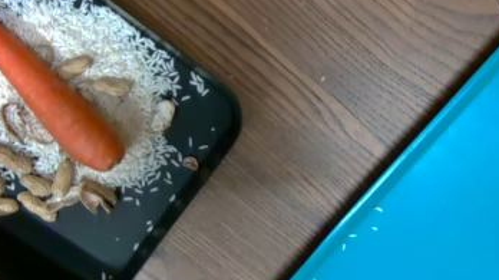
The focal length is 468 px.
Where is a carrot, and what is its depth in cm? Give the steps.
Position in the image: (32, 85)
Edge pixels: (19, 95), (51, 66)
Size in pixels = sqrt((51 - 19)**2 + (95 - 66)**2) = 43 px
Actual size ~ 2.5 cm
Distance = focal length * actual size / size in pixels = 468 * 2.5 / 43 = 27.2 cm
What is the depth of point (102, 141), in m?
0.281
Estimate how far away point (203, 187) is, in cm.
32.7
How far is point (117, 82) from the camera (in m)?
0.298
